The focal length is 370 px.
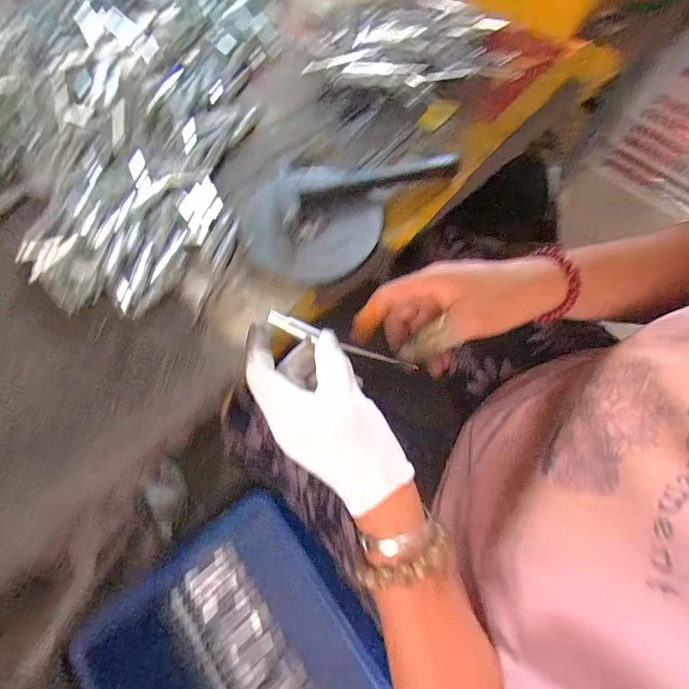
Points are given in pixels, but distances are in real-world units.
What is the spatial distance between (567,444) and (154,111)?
1.646 feet

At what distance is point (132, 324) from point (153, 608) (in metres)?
0.40

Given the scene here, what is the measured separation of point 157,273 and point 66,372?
11.0 cm

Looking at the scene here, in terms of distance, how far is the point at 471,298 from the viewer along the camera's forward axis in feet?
0.93

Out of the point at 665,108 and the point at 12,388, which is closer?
the point at 12,388

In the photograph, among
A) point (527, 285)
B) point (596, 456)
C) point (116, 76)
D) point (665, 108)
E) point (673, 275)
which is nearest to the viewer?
point (596, 456)

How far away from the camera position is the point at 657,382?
0.790 ft

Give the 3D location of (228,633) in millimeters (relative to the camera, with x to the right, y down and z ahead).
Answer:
(-151, 375, 484)

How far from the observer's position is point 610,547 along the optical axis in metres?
0.20

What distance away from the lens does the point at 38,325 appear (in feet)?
1.05

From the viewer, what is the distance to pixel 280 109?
424mm

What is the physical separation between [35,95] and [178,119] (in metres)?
0.15

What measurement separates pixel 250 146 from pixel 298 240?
0.14 metres

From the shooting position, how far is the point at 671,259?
30.8 cm

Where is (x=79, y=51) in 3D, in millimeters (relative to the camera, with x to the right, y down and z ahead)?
(-289, -320, 407)

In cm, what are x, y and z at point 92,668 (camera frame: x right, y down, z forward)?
(-30.0, 38.5, 44.4)

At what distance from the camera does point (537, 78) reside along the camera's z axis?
1.420 feet

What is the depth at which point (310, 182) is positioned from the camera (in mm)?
351

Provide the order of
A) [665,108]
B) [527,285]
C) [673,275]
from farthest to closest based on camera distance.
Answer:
[665,108]
[673,275]
[527,285]

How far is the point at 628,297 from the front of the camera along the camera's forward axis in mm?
320

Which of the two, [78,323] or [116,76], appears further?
[116,76]

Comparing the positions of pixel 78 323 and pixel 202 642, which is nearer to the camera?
pixel 78 323

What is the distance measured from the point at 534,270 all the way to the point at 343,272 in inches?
6.07
